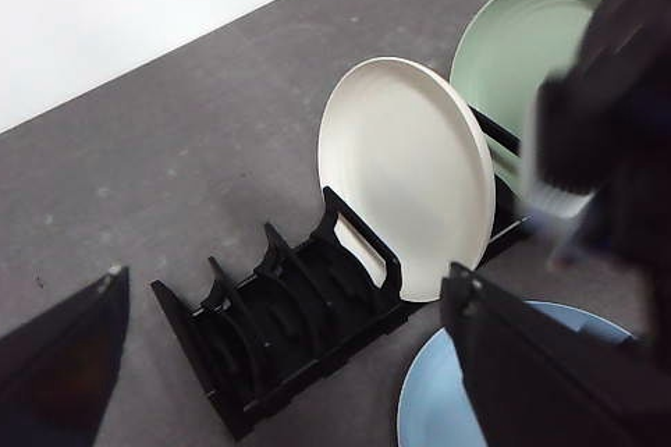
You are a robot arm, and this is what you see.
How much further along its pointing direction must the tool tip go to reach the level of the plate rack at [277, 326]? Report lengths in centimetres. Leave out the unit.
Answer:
34.8
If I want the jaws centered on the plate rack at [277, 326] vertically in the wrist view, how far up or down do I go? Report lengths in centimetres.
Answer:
down by 25.7
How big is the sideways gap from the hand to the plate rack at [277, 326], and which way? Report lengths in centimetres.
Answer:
left by 0.9
